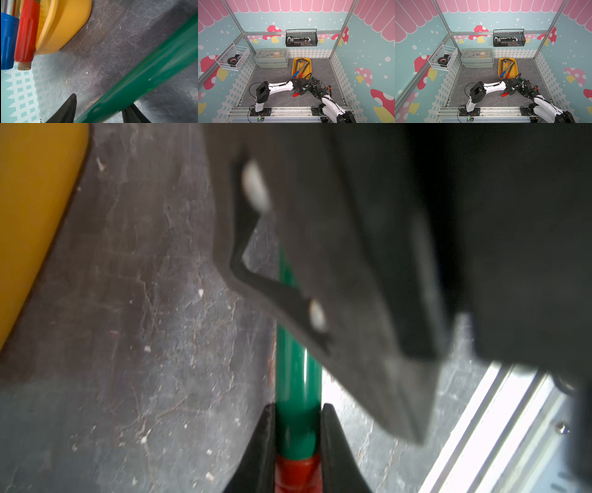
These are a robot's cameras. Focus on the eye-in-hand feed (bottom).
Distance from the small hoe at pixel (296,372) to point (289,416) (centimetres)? About 1.7 centimetres, straight-line.
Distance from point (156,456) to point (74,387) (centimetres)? About 7.3 centimetres, straight-line.
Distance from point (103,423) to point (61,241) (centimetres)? About 12.0 centimetres, straight-line.
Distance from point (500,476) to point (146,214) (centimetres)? About 33.3 centimetres, straight-line.
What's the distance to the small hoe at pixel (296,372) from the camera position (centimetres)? About 8.3 centimetres.
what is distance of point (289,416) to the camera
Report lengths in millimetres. Point (289,416) sits about 83 millimetres away.
